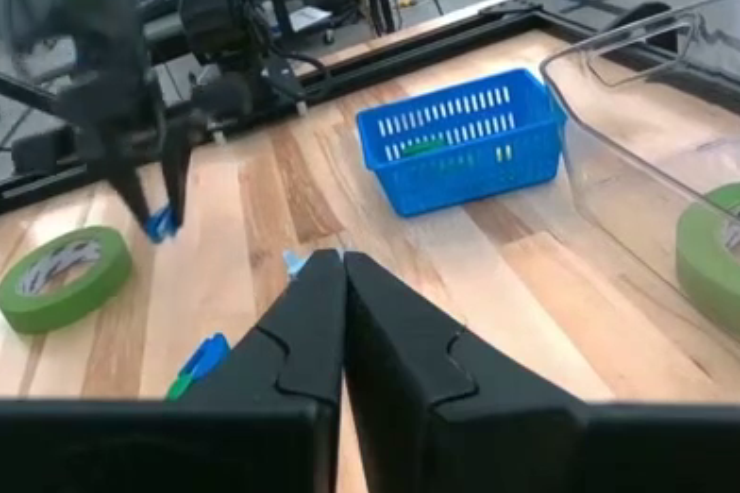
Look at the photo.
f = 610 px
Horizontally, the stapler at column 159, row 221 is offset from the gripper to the left.
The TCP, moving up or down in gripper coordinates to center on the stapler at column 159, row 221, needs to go 153 millimeters down.
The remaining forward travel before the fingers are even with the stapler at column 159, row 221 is 344 millimeters.
